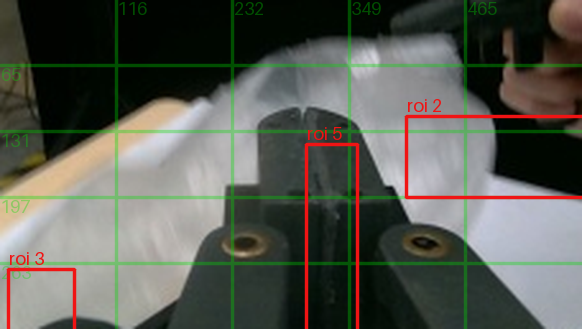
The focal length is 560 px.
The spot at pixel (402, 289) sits seven centimetres from the camera.
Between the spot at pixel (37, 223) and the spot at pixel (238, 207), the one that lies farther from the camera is the spot at pixel (37, 223).
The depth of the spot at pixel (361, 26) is one hundred twenty-six centimetres.
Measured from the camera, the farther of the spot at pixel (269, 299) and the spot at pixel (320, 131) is the spot at pixel (320, 131).
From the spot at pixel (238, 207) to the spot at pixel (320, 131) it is three centimetres.
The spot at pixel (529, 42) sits twenty-eight centimetres from the camera.
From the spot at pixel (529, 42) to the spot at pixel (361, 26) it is one hundred one centimetres.
